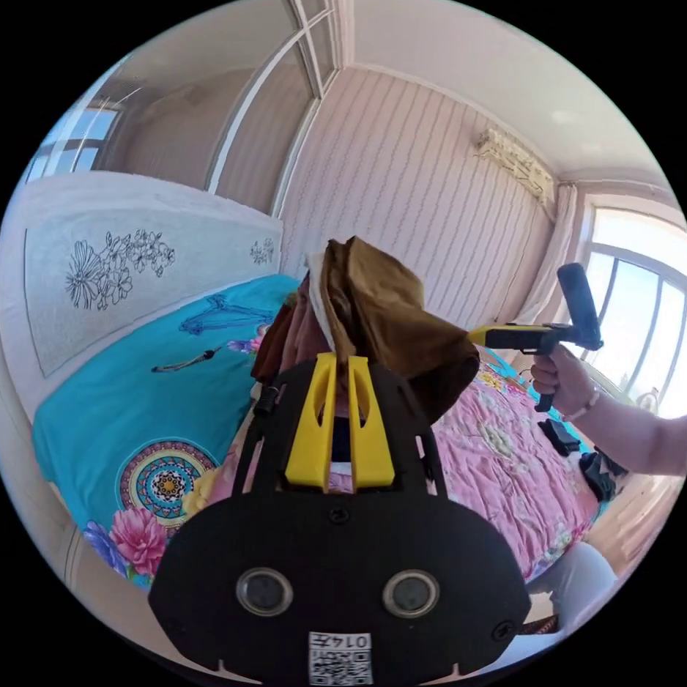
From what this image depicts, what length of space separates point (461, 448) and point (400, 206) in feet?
6.19

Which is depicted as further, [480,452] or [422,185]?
[422,185]

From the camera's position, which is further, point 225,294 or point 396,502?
point 225,294

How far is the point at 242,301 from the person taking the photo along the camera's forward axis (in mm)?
976

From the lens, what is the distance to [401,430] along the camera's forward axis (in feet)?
0.24

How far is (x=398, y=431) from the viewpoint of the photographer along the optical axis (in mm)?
74

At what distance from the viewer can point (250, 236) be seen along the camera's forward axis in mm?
1136

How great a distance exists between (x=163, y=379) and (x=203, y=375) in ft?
0.37

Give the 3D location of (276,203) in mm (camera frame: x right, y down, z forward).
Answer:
(-574, -1198, 1486)

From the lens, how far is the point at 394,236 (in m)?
1.71

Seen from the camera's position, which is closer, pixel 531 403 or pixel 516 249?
pixel 531 403

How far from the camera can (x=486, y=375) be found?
44.47 inches

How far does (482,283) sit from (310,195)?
6.189 ft

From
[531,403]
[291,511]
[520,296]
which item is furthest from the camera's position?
[520,296]

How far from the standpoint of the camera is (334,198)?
1555 millimetres

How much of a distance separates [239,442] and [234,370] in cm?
25.2

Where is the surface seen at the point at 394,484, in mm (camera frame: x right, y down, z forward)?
(17, 47, 58)

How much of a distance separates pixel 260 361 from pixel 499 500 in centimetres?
66.6

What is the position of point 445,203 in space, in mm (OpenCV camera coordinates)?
(942, -1323, 1539)

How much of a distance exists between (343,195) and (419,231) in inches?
29.76

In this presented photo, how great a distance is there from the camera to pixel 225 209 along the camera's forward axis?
2.673 ft

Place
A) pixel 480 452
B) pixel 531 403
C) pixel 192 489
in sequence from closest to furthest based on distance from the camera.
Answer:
pixel 192 489
pixel 480 452
pixel 531 403

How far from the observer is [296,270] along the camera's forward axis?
5.918 ft
